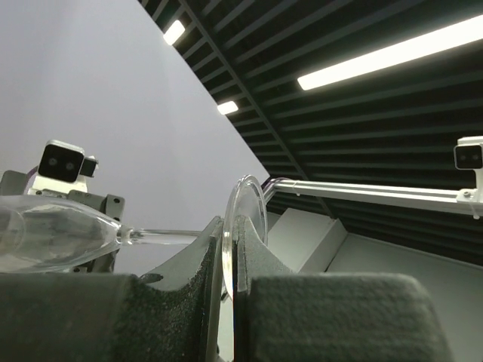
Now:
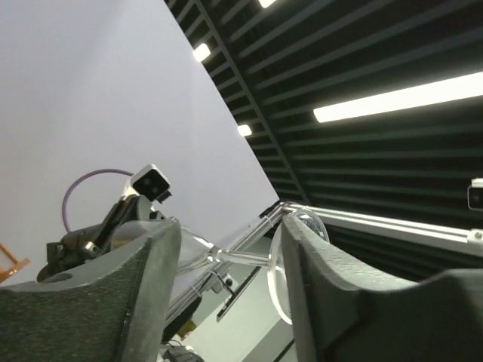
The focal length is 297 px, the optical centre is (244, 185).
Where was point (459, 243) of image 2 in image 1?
[449, 204]
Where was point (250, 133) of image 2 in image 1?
[236, 109]
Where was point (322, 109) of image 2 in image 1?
[307, 77]
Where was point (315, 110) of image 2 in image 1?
[299, 78]
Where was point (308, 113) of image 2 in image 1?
[292, 82]
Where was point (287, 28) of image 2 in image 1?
out of view
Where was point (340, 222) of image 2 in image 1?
[331, 193]
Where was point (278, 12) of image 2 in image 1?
out of view
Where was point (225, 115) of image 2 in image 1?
[203, 95]
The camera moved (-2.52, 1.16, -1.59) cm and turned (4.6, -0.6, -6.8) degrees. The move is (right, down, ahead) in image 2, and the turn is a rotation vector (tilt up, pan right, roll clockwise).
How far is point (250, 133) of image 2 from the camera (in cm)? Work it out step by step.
In image 1: (236, 109)
Lens distortion: small
With the camera's turn undone = (236, 109) rotated by (-4.6, 0.6, 6.8) degrees = (247, 134)
Disparity in x = 247 - 250 = -3 px, too small to triangulate
Depth by eye ~ 260.2 cm
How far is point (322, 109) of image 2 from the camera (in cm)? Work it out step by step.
In image 1: (307, 77)
Lens distortion: small
With the camera's turn undone = (307, 77) rotated by (-4.6, 0.6, 6.8) degrees = (319, 111)
Disparity in x = 319 - 322 = -3 px, too small to triangulate
Depth by eye ~ 192.8 cm
